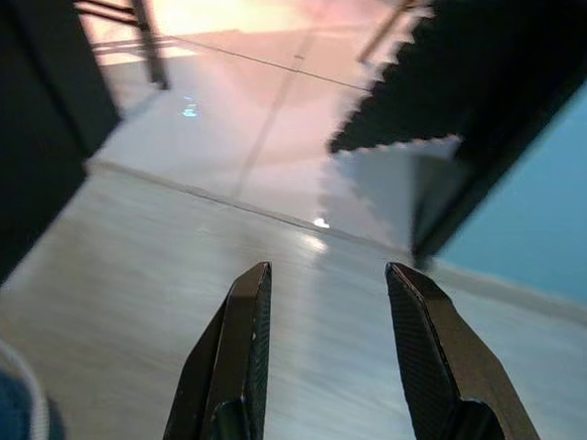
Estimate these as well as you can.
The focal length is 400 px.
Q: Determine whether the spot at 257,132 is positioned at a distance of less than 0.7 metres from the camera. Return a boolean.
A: false
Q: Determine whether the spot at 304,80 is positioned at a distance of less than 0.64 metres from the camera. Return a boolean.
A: false
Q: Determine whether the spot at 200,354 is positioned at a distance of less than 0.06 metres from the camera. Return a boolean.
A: false
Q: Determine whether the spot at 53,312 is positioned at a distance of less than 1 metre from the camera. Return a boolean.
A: true
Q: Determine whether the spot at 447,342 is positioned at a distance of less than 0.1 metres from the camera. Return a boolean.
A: true
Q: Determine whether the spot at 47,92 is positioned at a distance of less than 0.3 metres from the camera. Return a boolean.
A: false
